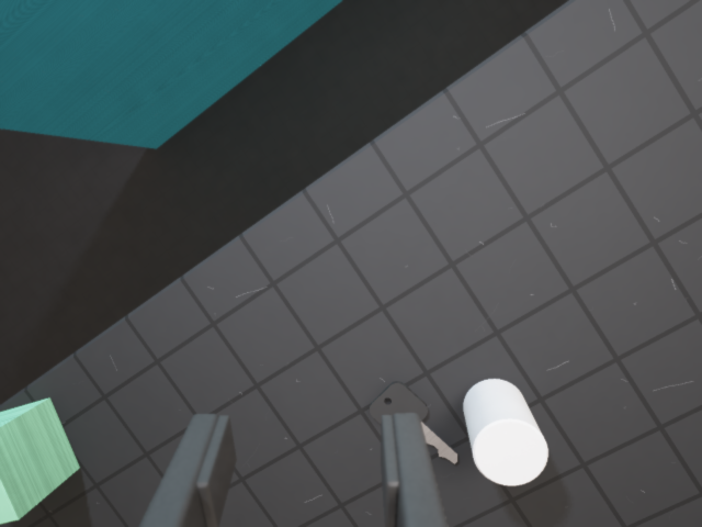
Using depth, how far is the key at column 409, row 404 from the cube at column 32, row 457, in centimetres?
21.2cm
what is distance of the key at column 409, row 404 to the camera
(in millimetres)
253mm
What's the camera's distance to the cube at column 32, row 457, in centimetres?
26.3cm
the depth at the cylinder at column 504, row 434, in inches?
8.1in
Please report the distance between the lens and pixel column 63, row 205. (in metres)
1.120m
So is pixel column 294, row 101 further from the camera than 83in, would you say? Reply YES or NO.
NO
